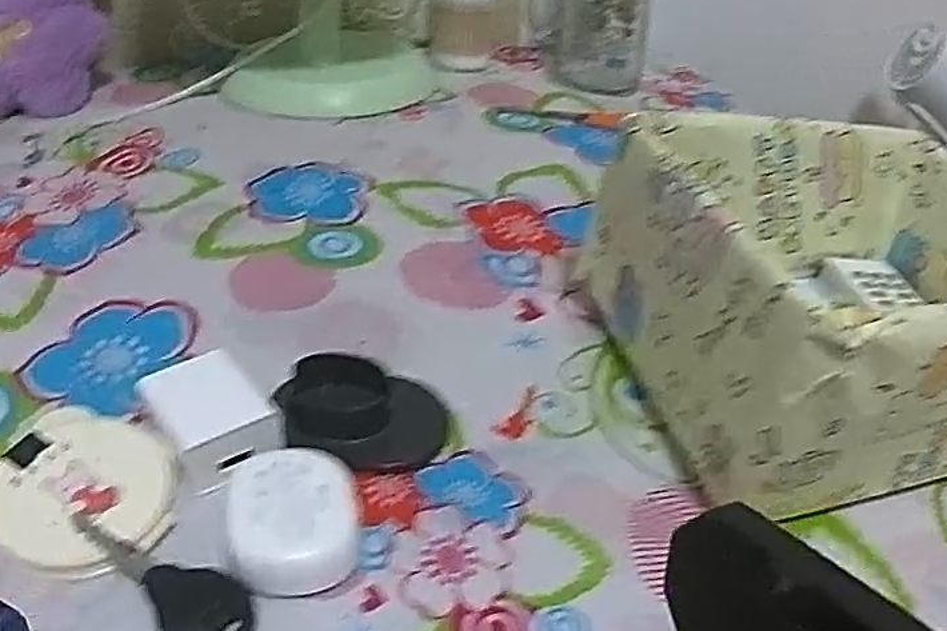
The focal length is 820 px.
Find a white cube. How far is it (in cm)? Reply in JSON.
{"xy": [210, 422], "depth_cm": 28.8}
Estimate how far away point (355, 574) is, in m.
0.265
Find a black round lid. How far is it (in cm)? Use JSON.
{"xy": [360, 412], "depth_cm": 30.2}
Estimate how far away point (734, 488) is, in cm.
26.3
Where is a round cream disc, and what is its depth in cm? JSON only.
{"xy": [80, 488], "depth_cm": 28.2}
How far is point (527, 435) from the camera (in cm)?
31.5
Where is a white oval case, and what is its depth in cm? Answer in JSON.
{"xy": [294, 522], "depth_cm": 25.7}
